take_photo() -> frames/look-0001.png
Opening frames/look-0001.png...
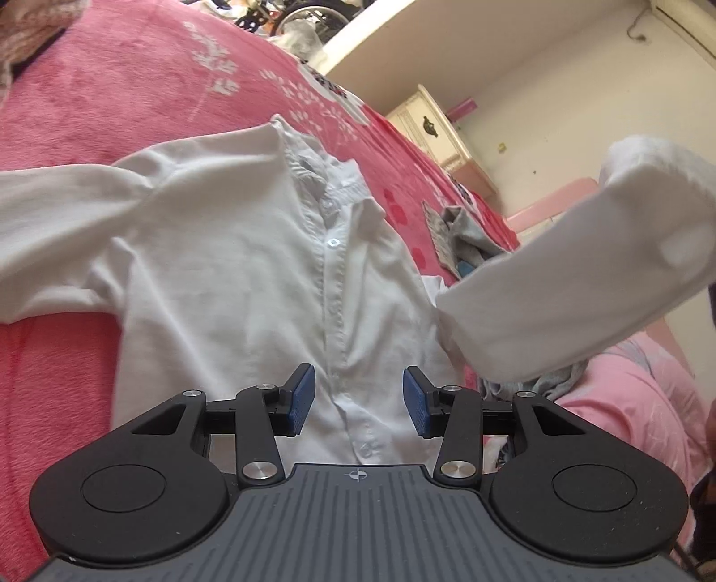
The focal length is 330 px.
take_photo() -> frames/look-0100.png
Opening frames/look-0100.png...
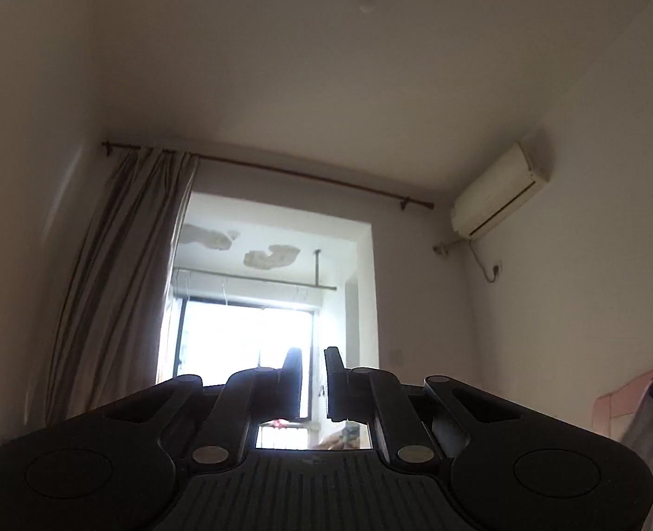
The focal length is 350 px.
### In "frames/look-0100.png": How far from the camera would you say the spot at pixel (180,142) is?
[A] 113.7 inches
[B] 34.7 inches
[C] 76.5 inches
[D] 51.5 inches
C

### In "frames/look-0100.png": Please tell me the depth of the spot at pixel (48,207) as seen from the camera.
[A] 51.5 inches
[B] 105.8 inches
A

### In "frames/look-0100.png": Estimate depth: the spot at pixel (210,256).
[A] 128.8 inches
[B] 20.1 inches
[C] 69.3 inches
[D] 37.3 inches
A

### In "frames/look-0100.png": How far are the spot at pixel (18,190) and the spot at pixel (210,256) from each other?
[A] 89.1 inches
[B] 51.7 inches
A

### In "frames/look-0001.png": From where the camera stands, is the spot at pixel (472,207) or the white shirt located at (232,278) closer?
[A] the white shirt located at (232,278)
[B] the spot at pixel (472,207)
A

